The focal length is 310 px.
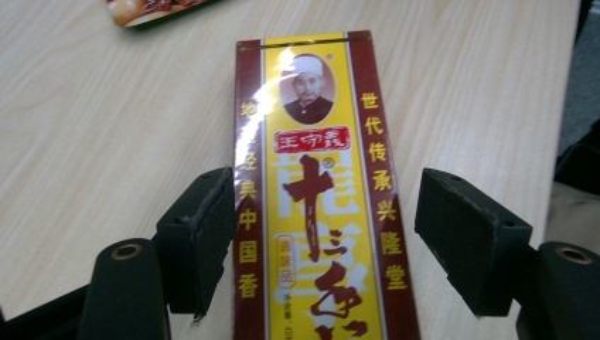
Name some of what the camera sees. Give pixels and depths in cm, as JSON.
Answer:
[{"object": "bench", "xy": [106, 128], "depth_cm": 15.0}, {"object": "yellow-and-maroon spice box", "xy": [319, 199], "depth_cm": 10.8}]

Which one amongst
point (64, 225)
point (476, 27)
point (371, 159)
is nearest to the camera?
point (371, 159)

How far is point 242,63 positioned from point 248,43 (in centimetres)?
1.0

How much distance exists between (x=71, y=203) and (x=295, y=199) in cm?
10.7

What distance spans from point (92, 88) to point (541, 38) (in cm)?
23.1

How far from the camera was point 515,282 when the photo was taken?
2.68 inches

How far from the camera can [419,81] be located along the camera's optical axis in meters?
0.150

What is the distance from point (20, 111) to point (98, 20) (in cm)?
6.4

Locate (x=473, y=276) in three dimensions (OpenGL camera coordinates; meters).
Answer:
(0.041, -0.025, -0.073)

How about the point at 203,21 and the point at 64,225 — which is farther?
the point at 203,21

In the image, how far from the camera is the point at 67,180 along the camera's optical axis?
0.467 feet

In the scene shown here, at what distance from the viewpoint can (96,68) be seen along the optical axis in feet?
0.530

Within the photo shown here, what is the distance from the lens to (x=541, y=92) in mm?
145

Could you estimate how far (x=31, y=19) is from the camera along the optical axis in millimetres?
175

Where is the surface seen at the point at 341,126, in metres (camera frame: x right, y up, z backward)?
(0.016, 0.016, -0.116)

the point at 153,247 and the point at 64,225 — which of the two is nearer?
the point at 153,247

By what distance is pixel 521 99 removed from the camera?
0.144m

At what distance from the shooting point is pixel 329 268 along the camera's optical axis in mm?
100
